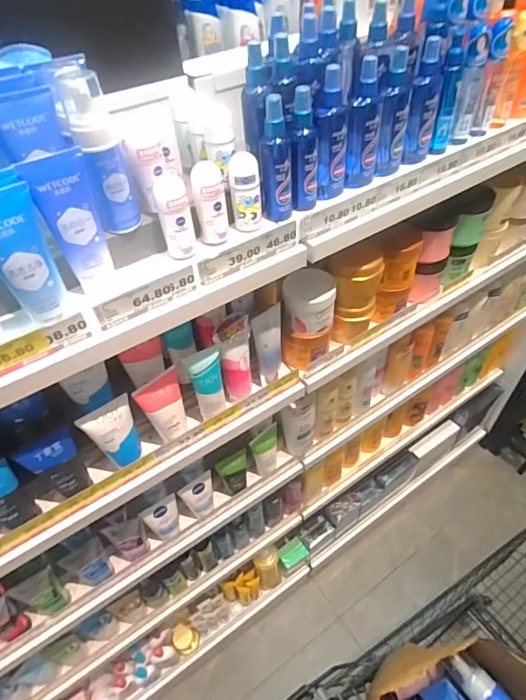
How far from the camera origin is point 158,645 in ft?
4.582

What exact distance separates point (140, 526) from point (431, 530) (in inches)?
60.34

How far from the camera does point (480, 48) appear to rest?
2.316 feet

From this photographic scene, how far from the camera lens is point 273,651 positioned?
1.637 meters

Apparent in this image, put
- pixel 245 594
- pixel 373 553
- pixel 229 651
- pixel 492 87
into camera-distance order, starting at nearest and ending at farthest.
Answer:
pixel 492 87 → pixel 245 594 → pixel 229 651 → pixel 373 553

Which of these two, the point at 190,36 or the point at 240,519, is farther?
the point at 240,519

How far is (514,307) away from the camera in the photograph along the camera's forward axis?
1388 mm

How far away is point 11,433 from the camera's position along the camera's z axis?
0.635m

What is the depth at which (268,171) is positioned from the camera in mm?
613

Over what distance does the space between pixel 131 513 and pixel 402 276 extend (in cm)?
76.1

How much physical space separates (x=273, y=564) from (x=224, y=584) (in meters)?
0.178

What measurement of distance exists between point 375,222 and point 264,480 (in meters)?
0.656

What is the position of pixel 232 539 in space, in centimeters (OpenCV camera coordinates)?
(-8.5, 53.7, 123.3)

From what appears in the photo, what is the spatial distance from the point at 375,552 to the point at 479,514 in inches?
23.88

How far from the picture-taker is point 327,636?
5.421 feet

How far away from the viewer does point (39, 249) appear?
0.434 m

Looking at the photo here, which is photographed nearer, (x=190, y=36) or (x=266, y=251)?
(x=266, y=251)

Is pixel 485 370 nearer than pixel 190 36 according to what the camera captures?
No

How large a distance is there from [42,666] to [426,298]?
1.281m

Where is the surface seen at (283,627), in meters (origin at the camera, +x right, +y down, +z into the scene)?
(0.079, 1.070, 1.682)

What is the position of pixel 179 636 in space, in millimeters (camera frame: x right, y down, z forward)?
(-275, 950, 1443)

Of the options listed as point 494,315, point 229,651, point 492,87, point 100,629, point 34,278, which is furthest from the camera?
point 229,651

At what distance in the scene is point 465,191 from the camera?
793 millimetres
